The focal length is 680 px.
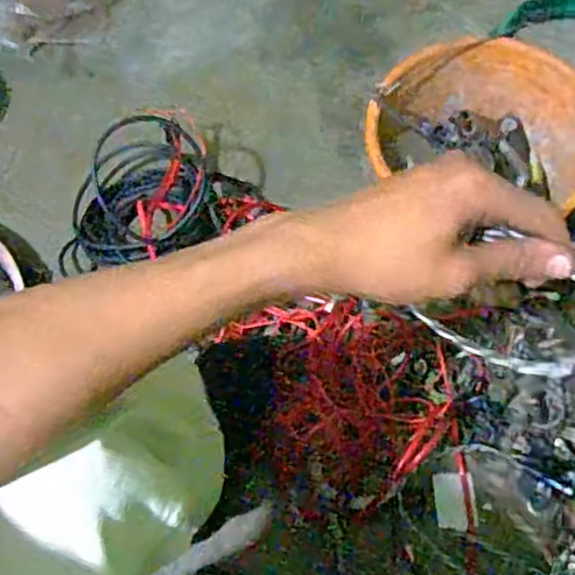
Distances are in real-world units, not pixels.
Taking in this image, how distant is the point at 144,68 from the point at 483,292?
0.636 m

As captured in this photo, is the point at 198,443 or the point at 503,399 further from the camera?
the point at 503,399

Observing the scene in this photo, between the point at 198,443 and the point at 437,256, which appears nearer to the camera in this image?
the point at 437,256

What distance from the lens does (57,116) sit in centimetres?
102.8

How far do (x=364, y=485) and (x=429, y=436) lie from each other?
0.298 ft

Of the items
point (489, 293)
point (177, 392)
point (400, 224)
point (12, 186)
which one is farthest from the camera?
point (12, 186)

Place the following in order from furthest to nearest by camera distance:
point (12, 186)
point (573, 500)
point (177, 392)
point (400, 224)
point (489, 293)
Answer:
point (12, 186) → point (489, 293) → point (573, 500) → point (177, 392) → point (400, 224)

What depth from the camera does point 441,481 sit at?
723 millimetres

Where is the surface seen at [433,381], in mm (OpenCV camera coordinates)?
(162, 107, 767)

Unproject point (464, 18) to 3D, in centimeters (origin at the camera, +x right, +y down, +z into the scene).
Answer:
(27.2, -41.5, 109.2)

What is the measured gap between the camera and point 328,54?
43.17 inches

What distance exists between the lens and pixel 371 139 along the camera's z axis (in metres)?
0.750

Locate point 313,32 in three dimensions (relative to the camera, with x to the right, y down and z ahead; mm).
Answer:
(39, -406, 1106)

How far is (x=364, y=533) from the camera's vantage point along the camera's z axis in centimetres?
69.5

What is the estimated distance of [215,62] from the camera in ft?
3.580

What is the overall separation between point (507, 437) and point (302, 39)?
0.703 m

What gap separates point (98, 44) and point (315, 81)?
0.346 metres

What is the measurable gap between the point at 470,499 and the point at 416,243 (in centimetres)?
48.4

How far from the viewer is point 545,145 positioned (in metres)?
0.840

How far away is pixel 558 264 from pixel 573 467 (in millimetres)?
459

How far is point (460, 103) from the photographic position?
0.876 meters

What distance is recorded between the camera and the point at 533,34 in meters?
1.057

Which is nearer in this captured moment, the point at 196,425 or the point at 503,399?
the point at 196,425
